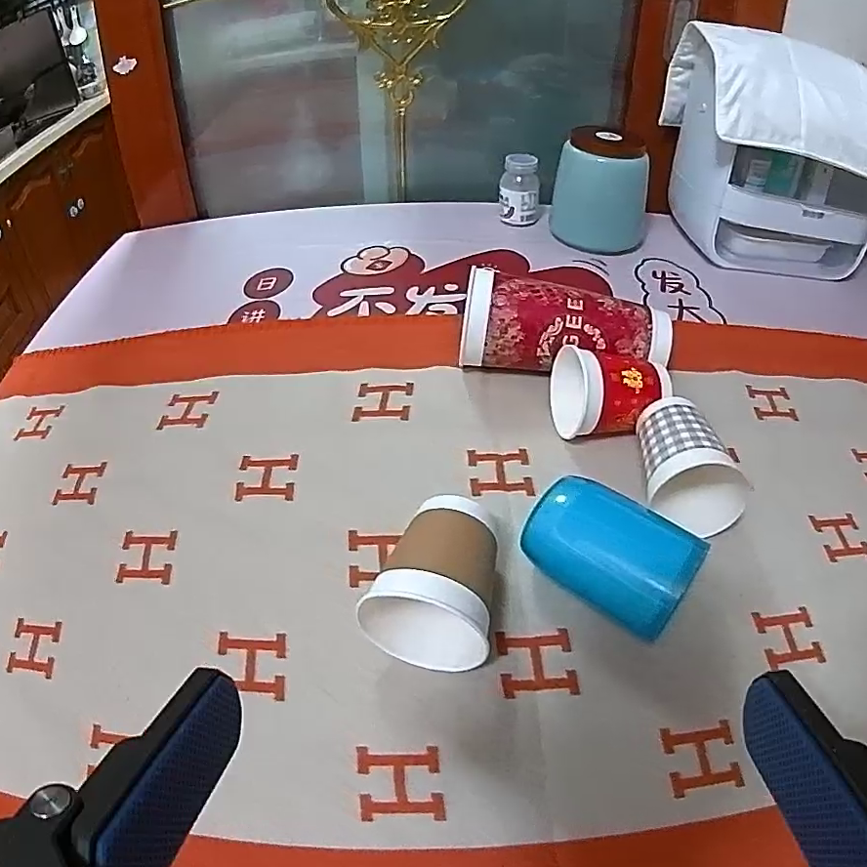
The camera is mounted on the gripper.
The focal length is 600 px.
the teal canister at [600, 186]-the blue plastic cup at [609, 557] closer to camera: blue plastic cup
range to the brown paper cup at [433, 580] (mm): 316
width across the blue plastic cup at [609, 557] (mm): 68
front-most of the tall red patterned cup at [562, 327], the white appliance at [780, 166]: tall red patterned cup
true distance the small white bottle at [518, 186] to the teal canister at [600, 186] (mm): 115
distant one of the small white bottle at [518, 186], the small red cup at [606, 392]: small white bottle
